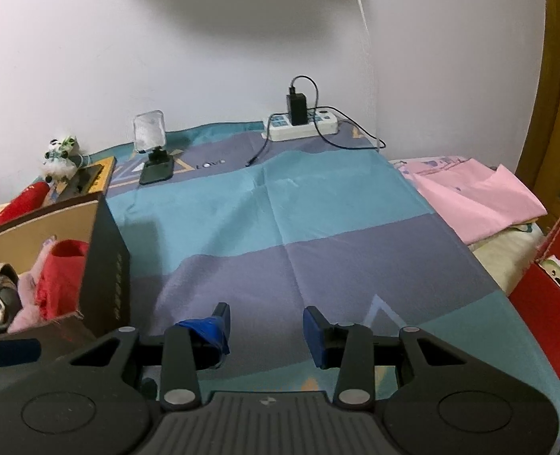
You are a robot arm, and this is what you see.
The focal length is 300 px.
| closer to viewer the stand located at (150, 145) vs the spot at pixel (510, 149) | The stand located at (150, 145). |
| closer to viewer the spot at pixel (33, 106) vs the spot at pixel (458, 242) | The spot at pixel (458, 242). |
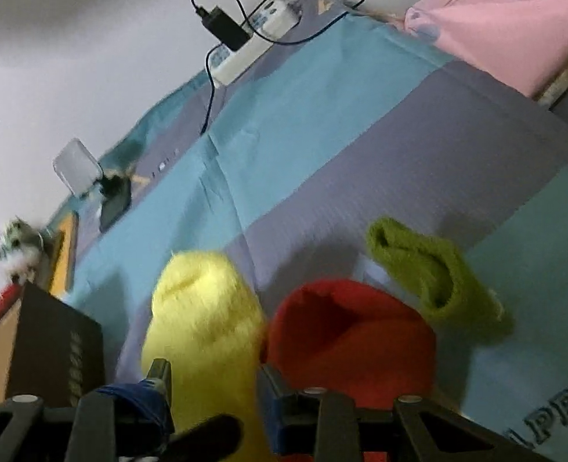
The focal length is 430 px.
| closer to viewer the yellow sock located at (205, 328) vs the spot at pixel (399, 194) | The yellow sock located at (205, 328). |
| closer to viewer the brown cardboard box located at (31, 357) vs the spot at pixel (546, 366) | The spot at pixel (546, 366). |
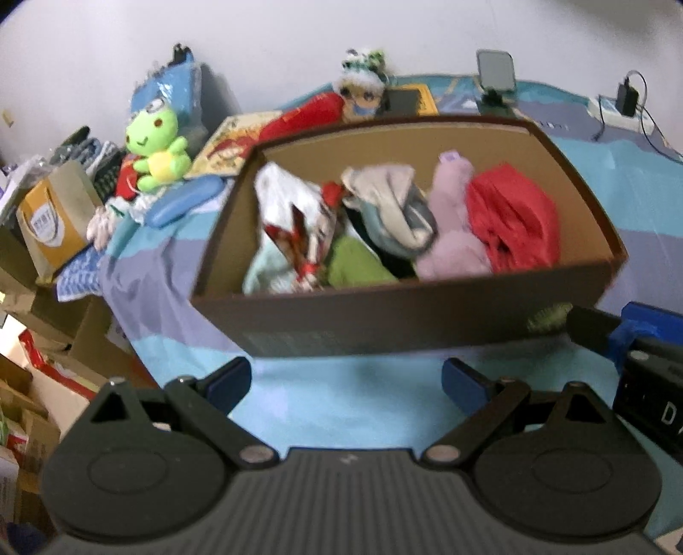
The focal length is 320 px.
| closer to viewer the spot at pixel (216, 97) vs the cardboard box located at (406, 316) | The cardboard box located at (406, 316). |
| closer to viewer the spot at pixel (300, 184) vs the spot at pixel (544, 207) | The spot at pixel (544, 207). |
